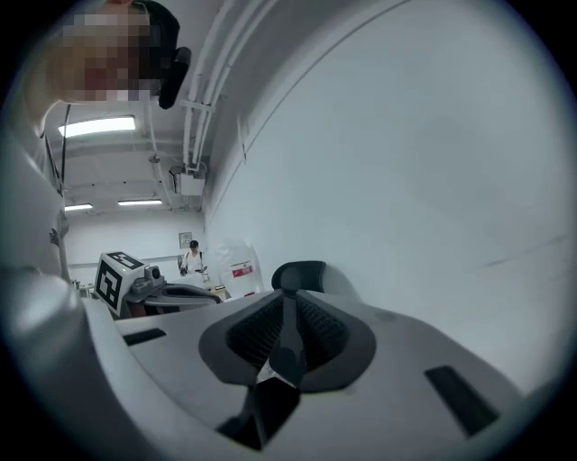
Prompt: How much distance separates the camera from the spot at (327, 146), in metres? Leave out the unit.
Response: 0.539

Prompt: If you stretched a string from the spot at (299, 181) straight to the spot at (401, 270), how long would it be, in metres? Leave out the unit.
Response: 0.597

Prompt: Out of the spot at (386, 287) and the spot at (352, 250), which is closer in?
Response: spot at (386, 287)

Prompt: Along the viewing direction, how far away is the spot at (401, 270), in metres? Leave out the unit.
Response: 0.360

